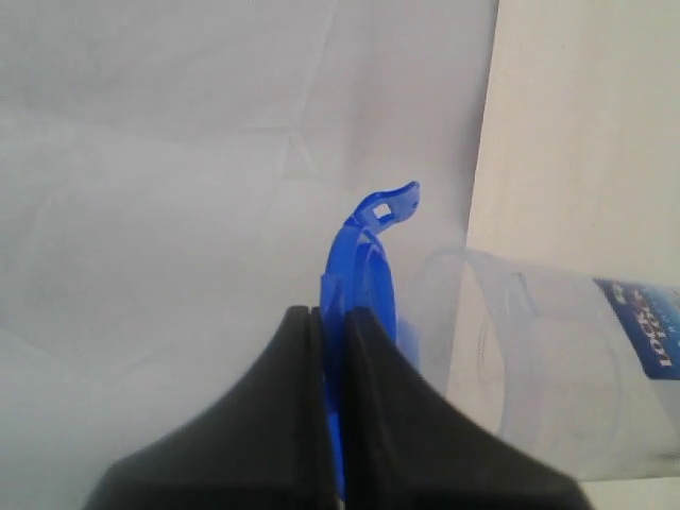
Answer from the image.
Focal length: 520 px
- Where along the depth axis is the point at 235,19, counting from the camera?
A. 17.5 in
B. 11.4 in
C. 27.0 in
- A
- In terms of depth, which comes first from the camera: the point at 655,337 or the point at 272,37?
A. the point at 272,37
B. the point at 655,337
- B
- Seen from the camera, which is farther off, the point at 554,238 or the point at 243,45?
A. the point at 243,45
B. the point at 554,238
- A
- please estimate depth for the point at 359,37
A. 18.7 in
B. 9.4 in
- A
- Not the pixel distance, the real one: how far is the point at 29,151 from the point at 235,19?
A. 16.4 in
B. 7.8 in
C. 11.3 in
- B
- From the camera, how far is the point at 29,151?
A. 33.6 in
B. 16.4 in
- B
